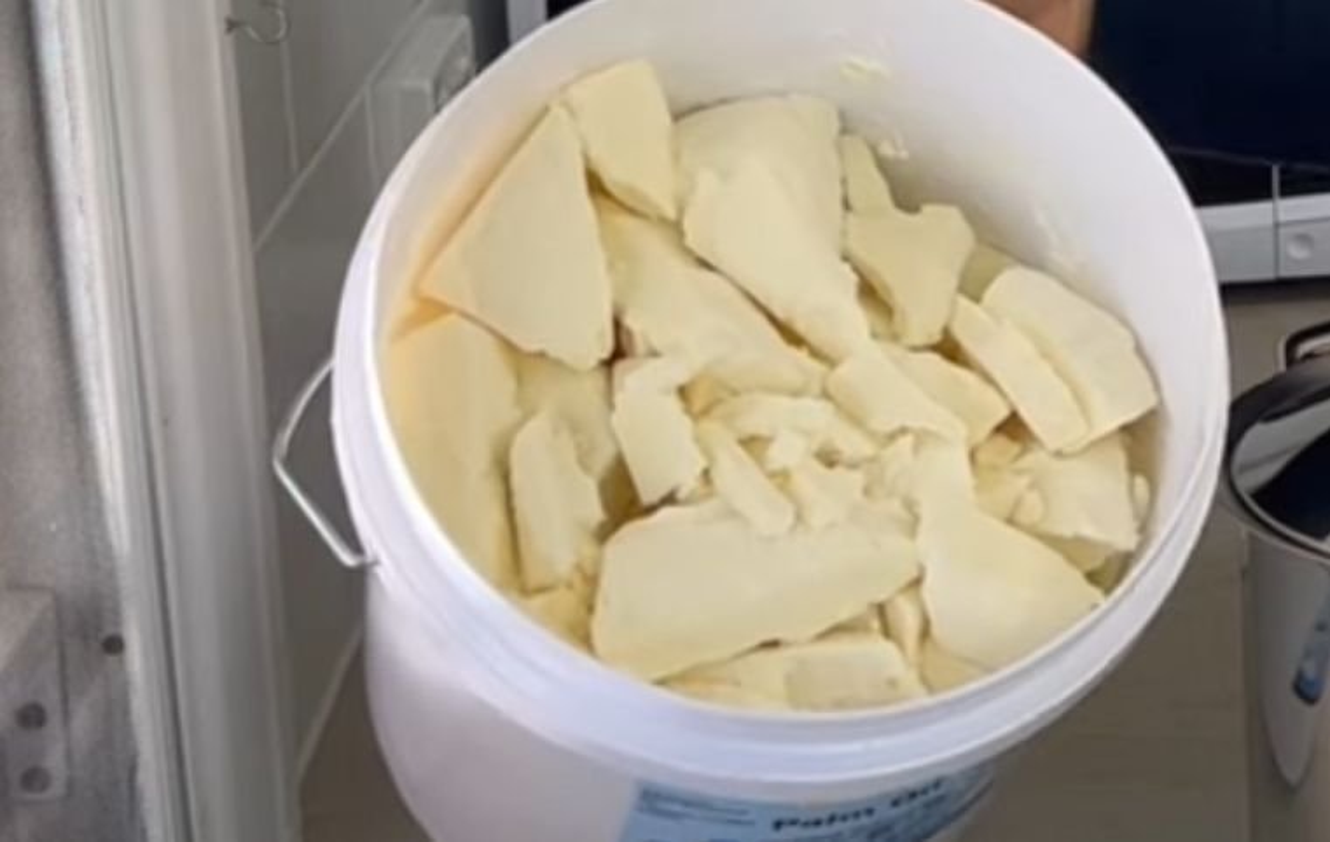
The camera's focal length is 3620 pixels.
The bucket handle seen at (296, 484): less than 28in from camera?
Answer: No
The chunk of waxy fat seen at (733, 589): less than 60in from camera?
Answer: Yes
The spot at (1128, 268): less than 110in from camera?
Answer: Yes
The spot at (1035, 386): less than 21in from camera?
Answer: No
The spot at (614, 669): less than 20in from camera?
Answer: No
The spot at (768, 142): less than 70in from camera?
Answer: Yes
